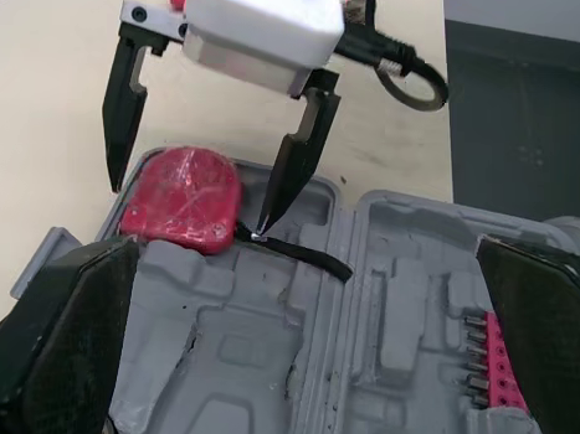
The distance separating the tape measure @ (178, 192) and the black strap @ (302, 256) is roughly 7.6 cm.
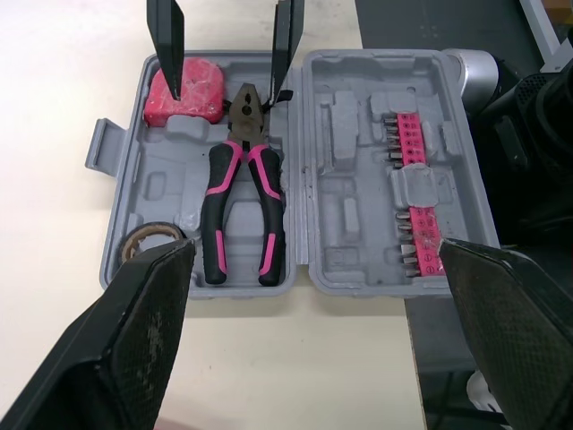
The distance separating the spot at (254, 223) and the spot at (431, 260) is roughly 11.6 cm.
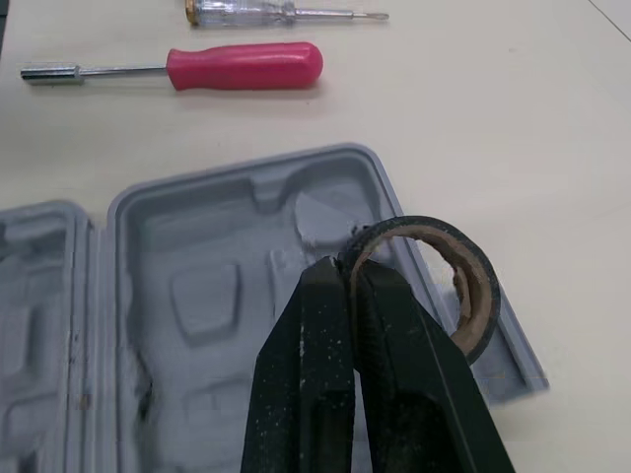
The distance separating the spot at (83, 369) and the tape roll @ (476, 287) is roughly 13.2 cm.
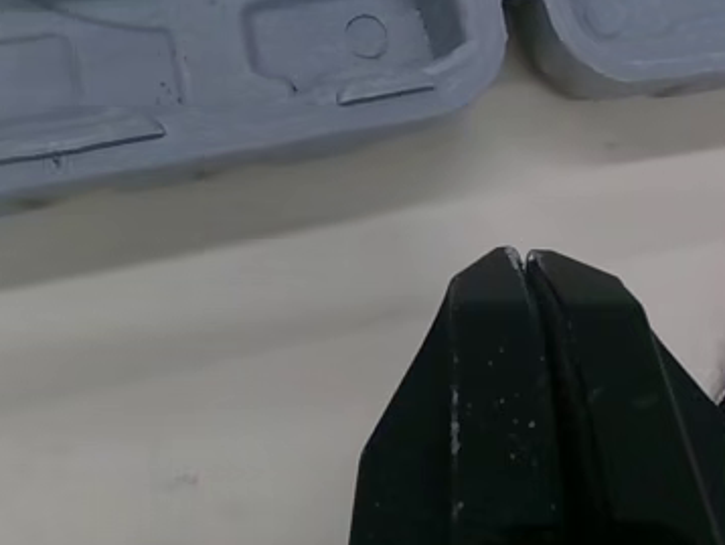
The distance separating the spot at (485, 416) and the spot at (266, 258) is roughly 7.6 cm.
